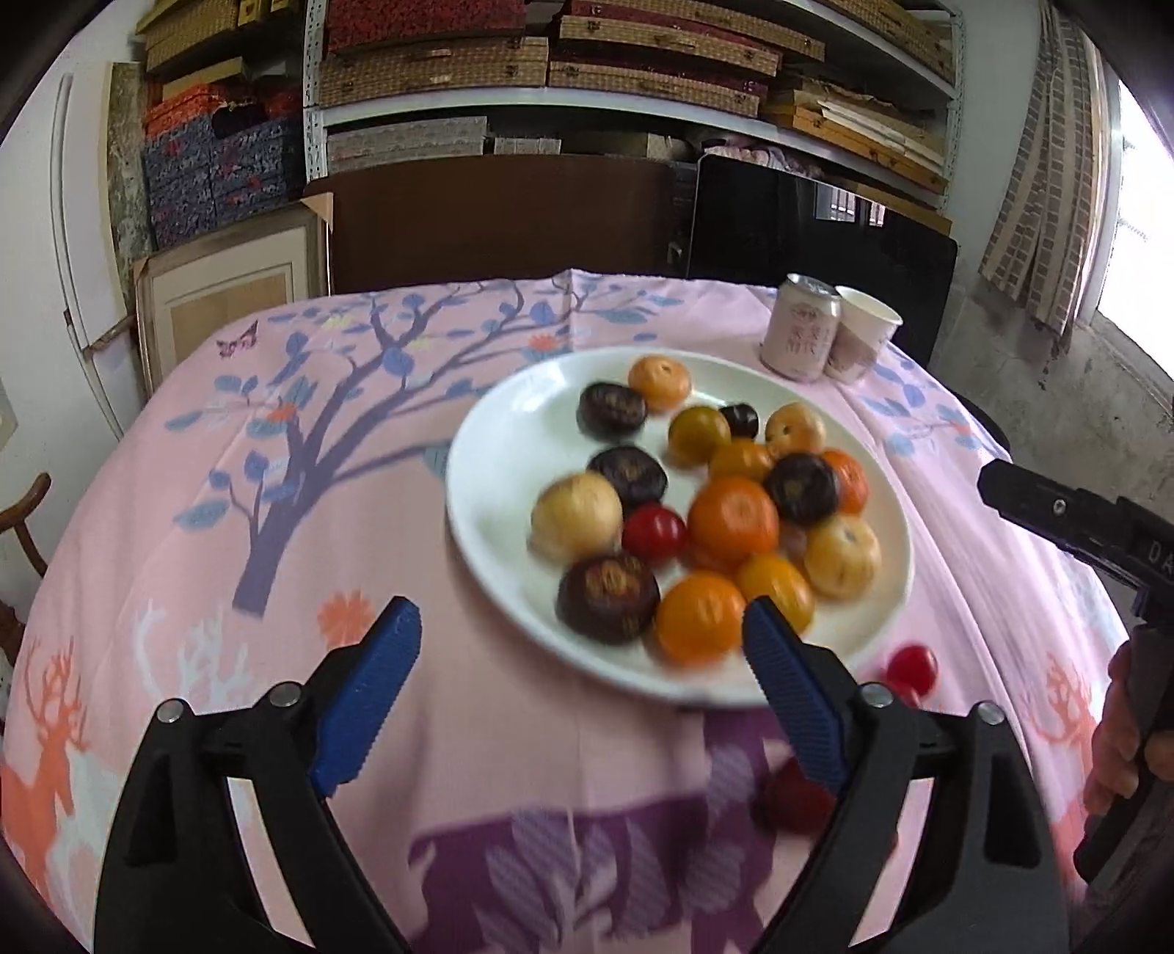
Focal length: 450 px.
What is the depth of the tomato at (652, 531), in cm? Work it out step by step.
Real size ≈ 2.9 cm
Opposite edges: (627, 518), (685, 549)
Size in the image = √((685 - 627)² + (549 - 518)²) = 66 px
Depth = focal length · real size / size in the image = 450 · 2.9 / 66 = 19.8 cm
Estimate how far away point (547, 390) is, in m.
0.29
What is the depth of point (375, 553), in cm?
21.1
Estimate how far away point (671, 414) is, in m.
0.31
